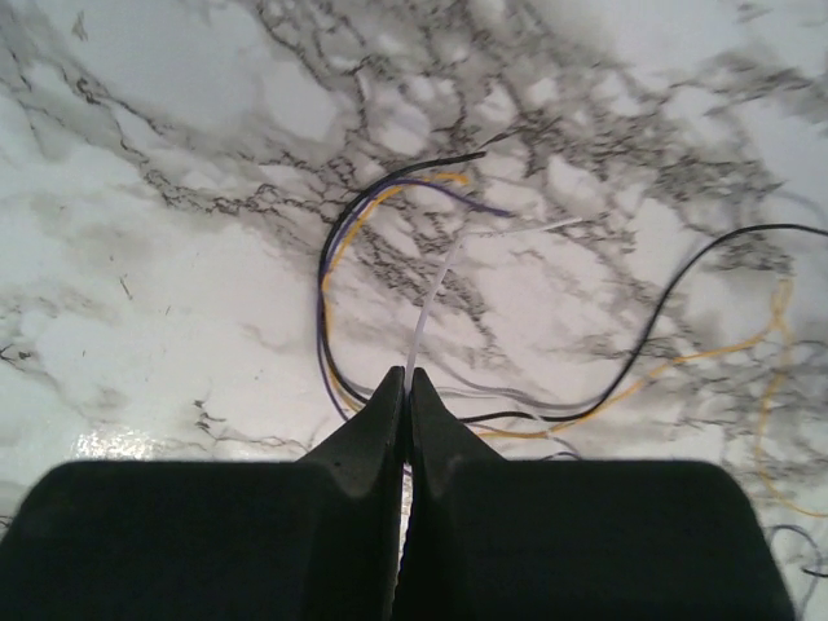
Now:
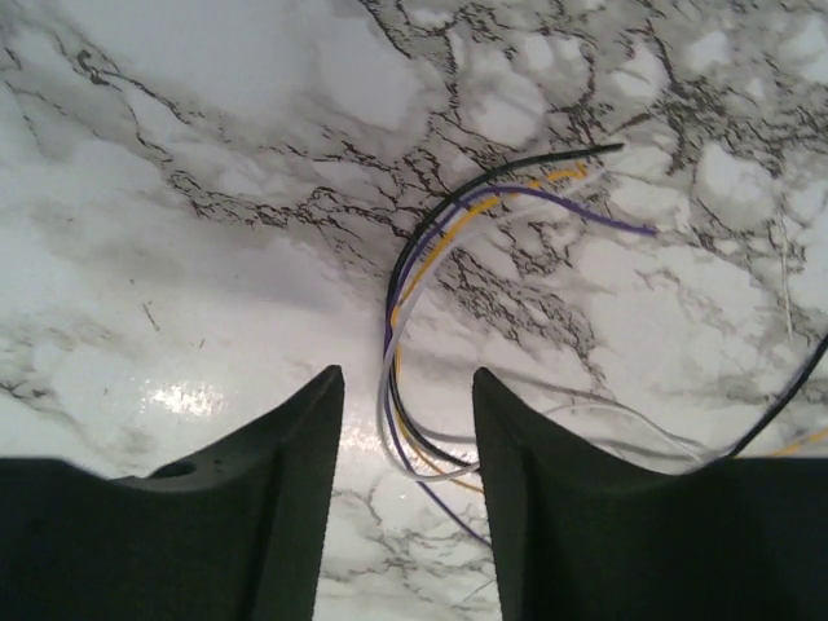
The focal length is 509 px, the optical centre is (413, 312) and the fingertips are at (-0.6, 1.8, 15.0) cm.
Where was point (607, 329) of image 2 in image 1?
[492, 297]
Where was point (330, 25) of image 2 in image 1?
[271, 65]
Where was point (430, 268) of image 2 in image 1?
[350, 247]
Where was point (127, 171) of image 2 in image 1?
[111, 169]
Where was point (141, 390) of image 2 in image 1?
[115, 351]
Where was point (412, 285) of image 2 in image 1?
[336, 261]
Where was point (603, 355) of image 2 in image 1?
[492, 318]
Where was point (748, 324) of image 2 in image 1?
[599, 293]
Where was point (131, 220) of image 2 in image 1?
[112, 208]
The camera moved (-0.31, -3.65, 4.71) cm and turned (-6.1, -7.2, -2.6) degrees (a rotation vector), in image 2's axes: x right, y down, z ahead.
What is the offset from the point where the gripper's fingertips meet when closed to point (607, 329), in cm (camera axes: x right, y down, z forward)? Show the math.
Match in image 1: (492, 297)
Lens distortion: small
With the camera's turn undone = (492, 297) rotated by (6.1, 7.2, 2.6) degrees = (562, 246)
Parallax in y = 246 - 329 = -83 px
Pixels from centre = 246 - 312 = -66 px
Depth = (focal length · move down - pixels from centre · move ahead) / parallax = (509 · (-3.65) - (-66) · 4.71) / (-83) = (-1857.85 - (-310.86)) / (-83) = -1546.99 / (-83) = 18.6 cm
Right of the camera = (x - centre x) · depth / focal length = (607 - 413) · 18.6 / 509 = 7.1 cm
Down from the camera = (y - centre y) · depth / focal length = (329 - 312) · 18.6 / 509 = 0.6 cm
From the fingertips = (right, down, depth) - fingertips = (7.1, 0.6, 18.6) - (-0.6, 1.8, 15.0) = (7.7, -1.2, 3.6) cm
Between the fingers? no
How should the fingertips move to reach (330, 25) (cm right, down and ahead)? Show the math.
Match in image 1: (271, 65)
Lens distortion: small
With the camera's turn undone = (271, 65) rotated by (6.1, 7.2, 2.6) degrees = (344, -3)
Parallax in y = -3 - 25 = -28 px
Pixels from centre = -3 - 312 = -315 px
Depth = (focal length · move down - pixels from centre · move ahead) / parallax = (509 · (-3.65) - (-315) · 4.71) / (-28) = (-1857.85 - (-1483.65)) / (-28) = -374.2 / (-28) = 13.4 cm
Right of the camera ≈ -2.3 cm
Down from the camera ≈ -7.7 cm
From the fingertips = (right, down, depth) - fingertips = (-2.3, -7.7, 13.4) - (-0.6, 1.8, 15.0) = (-1.7, -9.5, -1.6) cm
Between the fingers? no
